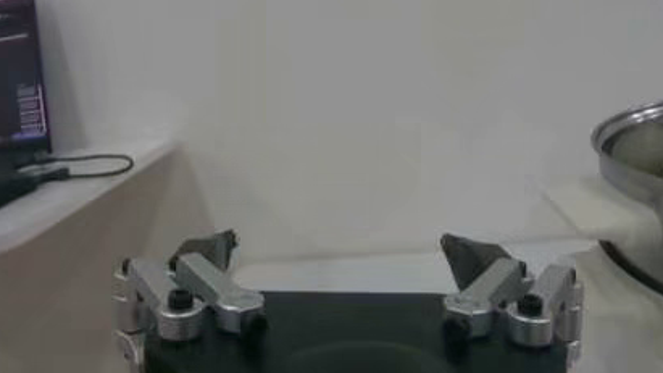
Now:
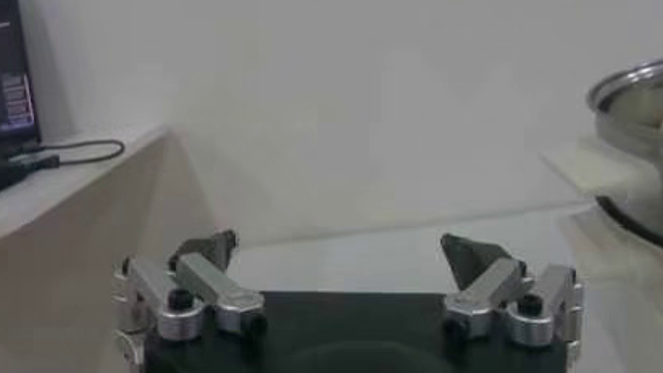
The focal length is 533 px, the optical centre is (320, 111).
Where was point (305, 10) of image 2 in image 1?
[317, 33]
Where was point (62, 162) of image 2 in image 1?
[71, 175]
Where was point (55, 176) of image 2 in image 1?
[65, 189]
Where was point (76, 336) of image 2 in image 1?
[76, 346]
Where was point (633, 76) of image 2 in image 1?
[638, 116]
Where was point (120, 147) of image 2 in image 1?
[129, 162]
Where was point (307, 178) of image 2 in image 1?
[312, 199]
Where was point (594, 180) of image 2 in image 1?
[595, 223]
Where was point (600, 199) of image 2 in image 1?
[602, 242]
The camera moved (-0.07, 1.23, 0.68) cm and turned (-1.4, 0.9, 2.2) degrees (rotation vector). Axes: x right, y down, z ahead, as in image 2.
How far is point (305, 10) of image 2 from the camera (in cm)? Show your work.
In image 1: (317, 33)
Lens distortion: small
With the camera's turn undone = (317, 33) rotated by (1.4, -0.9, -2.2) degrees = (305, 20)
Disparity in y = 20 − 10 = 10 px
Pixels from centre = 20 − 111 = -91 px
Depth = (focal length × move down − pixels from centre × move ahead) / disparity = (533 × 1.23 − (-91) × 0.68) / 10 = (655.59 − (-61.88)) / 10 = 717.47 / 10 = 71.7 cm
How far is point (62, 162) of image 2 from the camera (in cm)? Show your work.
In image 1: (71, 175)
Lens distortion: small
With the camera's turn undone = (71, 175) rotated by (1.4, -0.9, -2.2) degrees = (64, 172)
Disparity in y = 172 − 162 = 10 px
Pixels from centre = 172 − 111 = 61 px
Depth = (focal length × move down − pixels from centre × move ahead) / disparity = (533 × 1.23 − 61 × 0.68) / 10 = (655.59 − 41.48) / 10 = 614.11 / 10 = 61.4 cm
